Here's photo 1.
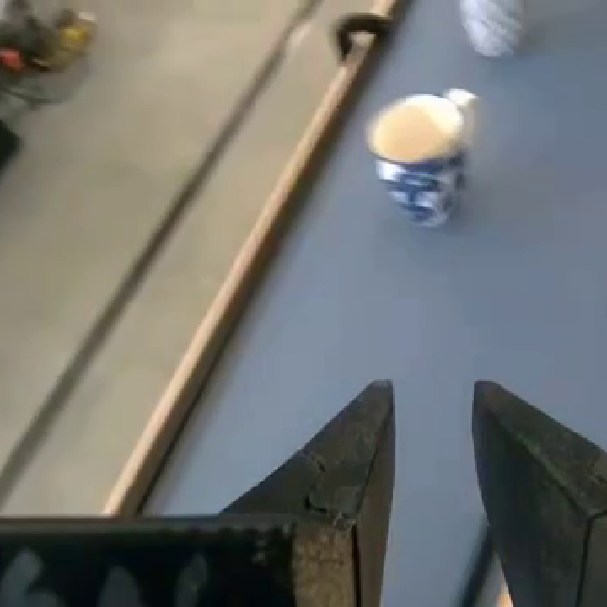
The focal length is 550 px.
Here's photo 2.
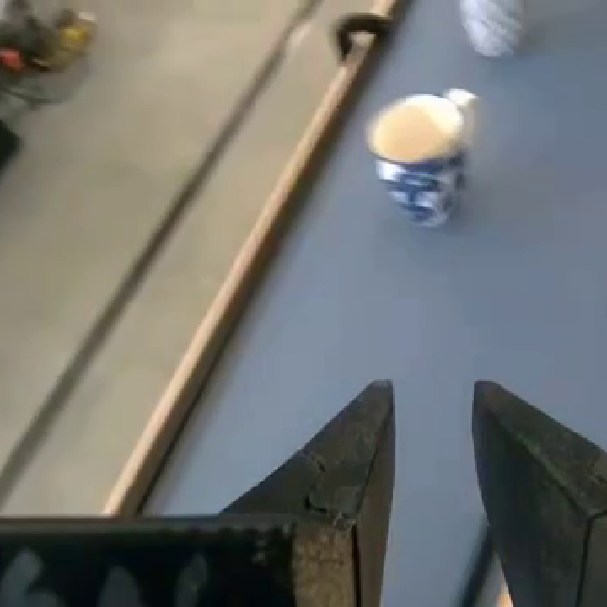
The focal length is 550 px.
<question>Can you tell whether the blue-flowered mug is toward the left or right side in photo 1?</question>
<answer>right</answer>
